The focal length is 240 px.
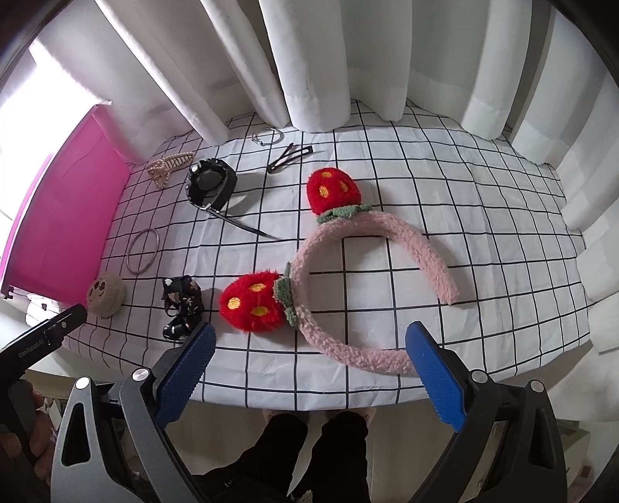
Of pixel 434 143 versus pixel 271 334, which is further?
pixel 434 143

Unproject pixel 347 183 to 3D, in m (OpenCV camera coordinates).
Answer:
(0.040, -0.083, 0.238)

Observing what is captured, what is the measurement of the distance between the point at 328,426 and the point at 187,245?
0.74 metres

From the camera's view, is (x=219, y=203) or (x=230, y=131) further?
(x=230, y=131)

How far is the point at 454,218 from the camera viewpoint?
0.777ft

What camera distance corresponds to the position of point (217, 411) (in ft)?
2.76

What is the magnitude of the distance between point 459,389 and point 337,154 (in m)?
0.30

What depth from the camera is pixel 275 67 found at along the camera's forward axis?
0.25 metres

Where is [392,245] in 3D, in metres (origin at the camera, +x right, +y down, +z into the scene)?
(0.086, -0.019, 0.237)

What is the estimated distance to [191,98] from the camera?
251 millimetres

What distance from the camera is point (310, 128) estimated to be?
1.018 ft

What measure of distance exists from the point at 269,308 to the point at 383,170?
0.21 meters

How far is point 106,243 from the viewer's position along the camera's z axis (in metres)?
0.31

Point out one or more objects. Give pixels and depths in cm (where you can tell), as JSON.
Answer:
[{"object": "checked cloth", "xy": [425, 201], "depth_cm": 25.0}, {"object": "black watch", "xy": [211, 185], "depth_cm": 29.0}, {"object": "black hairpin", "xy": [288, 158], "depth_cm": 30.5}, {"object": "thin silver ring", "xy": [267, 135]}, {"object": "black bow clip", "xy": [182, 309], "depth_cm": 21.2}]

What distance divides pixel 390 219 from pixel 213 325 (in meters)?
0.21

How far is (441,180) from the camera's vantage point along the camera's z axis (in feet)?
0.85

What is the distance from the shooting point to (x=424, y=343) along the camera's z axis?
0.296 feet
